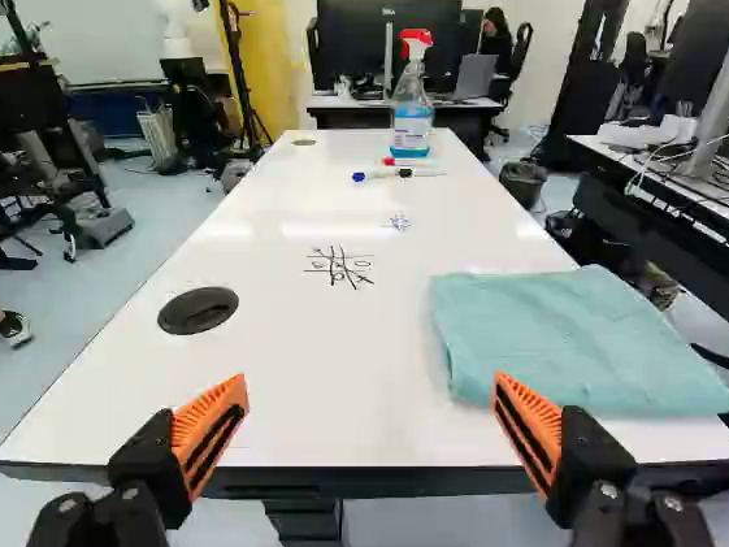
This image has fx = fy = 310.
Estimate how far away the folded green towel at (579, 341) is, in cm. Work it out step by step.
True size ≈ 23.6 cm
Endpoints: (441, 341), (685, 341)
Size in the image = 685 - 441 = 244 px
Depth = focal length * true size / size in the image = 310 * 23.6 / 244 = 30.0 cm
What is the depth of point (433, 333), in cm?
33.7
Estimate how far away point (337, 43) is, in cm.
160.2
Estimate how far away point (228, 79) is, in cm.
343.3
